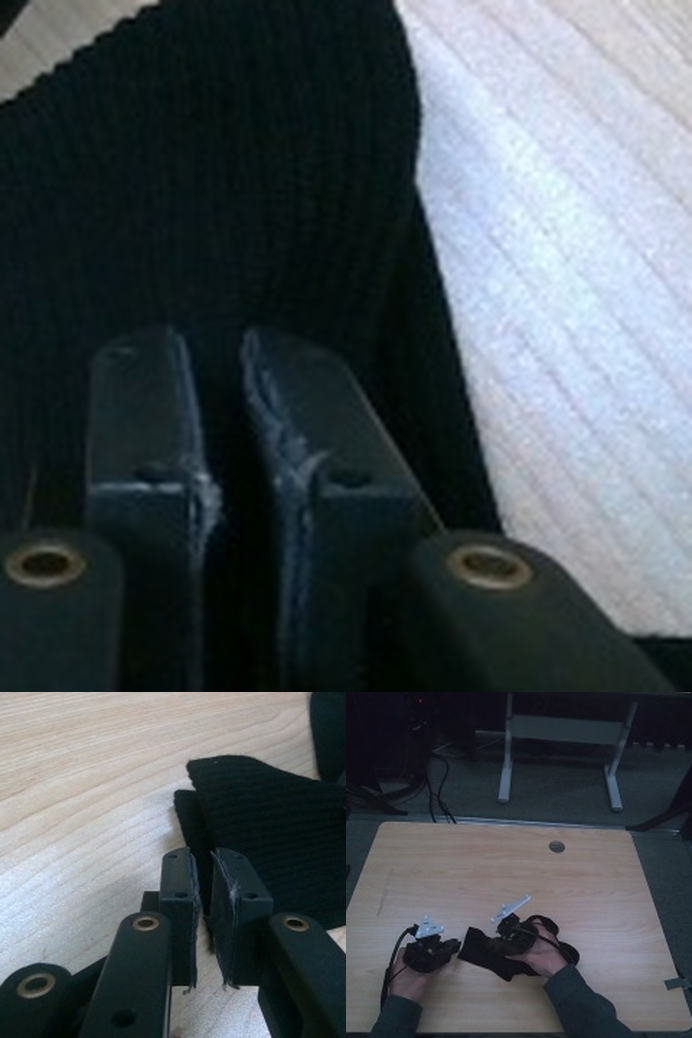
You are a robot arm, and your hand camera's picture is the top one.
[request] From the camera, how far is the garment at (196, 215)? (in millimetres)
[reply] 112
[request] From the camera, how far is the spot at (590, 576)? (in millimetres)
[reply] 133
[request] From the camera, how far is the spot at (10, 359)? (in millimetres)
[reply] 116
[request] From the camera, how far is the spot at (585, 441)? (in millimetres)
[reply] 139
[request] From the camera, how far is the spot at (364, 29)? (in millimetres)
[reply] 117
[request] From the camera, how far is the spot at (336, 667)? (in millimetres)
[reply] 79
